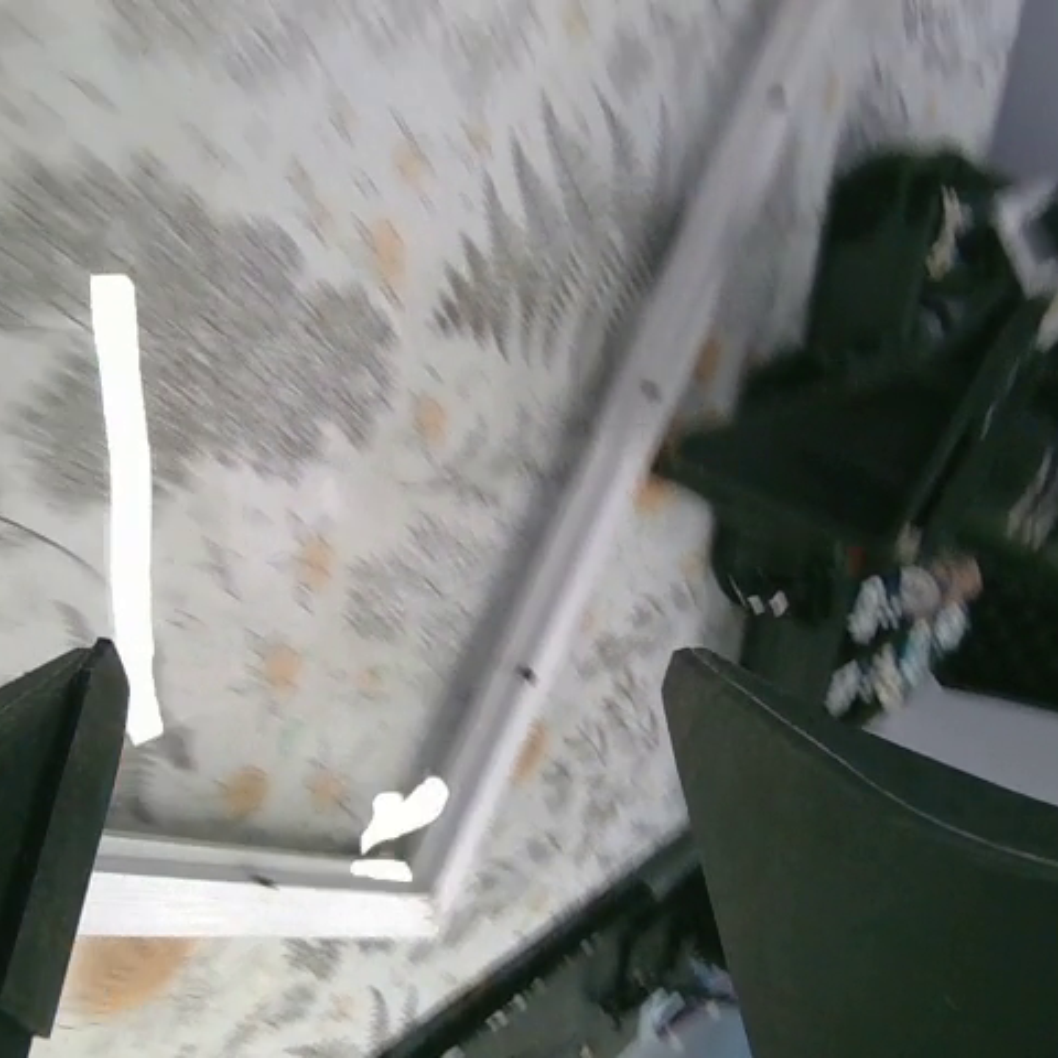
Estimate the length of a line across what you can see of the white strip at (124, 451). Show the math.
Physical span ≈ 12.7 cm
Edges: (113, 277), (144, 741)
Span in the image = √((144 - 113)² + (741 - 277)²) = 465 px
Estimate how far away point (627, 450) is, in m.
0.407
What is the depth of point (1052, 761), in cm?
74.3
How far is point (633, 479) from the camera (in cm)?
41.7
